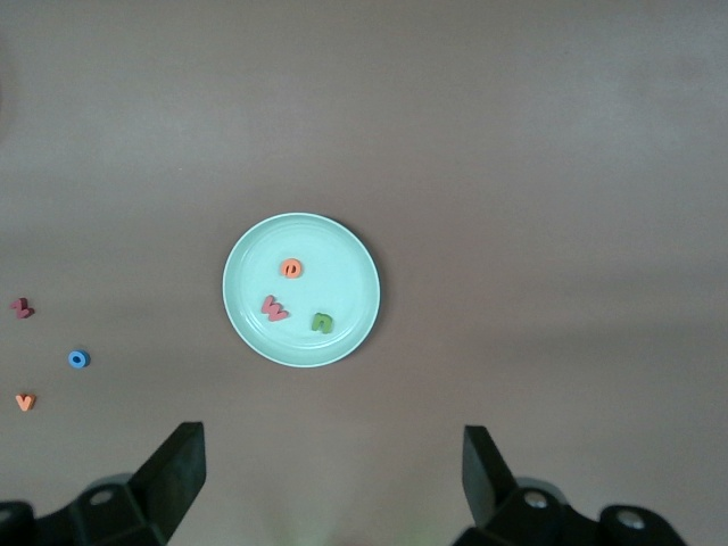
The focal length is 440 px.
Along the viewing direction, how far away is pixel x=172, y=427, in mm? 629 millimetres
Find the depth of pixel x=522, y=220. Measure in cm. 53.0 centimetres
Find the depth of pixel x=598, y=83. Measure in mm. 493 millimetres
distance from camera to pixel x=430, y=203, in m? 0.535 metres
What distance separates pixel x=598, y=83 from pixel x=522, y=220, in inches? 6.8 inches
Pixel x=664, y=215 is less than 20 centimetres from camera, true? no
